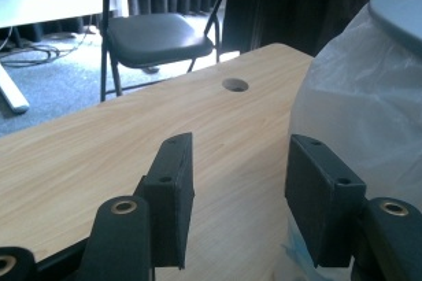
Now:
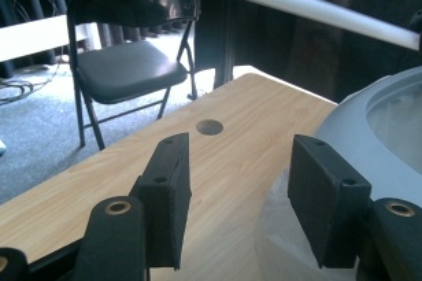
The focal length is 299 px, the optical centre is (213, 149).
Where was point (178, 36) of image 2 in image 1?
[205, 17]
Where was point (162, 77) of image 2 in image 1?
[188, 48]
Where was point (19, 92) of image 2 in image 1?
[46, 56]
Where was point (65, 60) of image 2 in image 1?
[92, 31]
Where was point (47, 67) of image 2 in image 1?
[74, 36]
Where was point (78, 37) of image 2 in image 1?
[110, 4]
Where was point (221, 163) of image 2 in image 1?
[244, 116]
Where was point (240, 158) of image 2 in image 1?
[263, 114]
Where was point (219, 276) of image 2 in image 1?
[236, 208]
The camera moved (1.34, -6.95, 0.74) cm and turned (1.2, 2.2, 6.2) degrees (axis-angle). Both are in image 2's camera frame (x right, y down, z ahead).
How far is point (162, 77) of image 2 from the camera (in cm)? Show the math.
Same point in image 1: (188, 48)
Lens distortion: small
Corrected for the turn = (188, 48) rotated by (-1.2, -2.2, -6.2) degrees = (166, 58)
Parallax in y = 58 - 77 = -19 px
Pixels from centre = 58 - 149 = -91 px
Depth = (focal length * move down - pixels from centre * move ahead) / parallax = (299 * (-6.95) - (-91) * 0.74) / (-19) = (-2078.05 - (-67.34)) / (-19) = -2010.71 / (-19) = 105.8 cm
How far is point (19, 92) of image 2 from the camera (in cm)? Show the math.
Same point in image 1: (46, 56)
Lens distortion: small
Corrected for the turn = (46, 56) rotated by (-1.2, -2.2, -6.2) degrees = (23, 80)
Parallax in y = 80 - 92 = -12 px
Pixels from centre = 80 - 149 = -69 px
Depth = (focal length * move down - pixels from centre * move ahead) / parallax = (299 * (-6.95) - (-69) * 0.74) / (-12) = (-2078.05 - (-51.06)) / (-12) = -2026.99 / (-12) = 168.9 cm
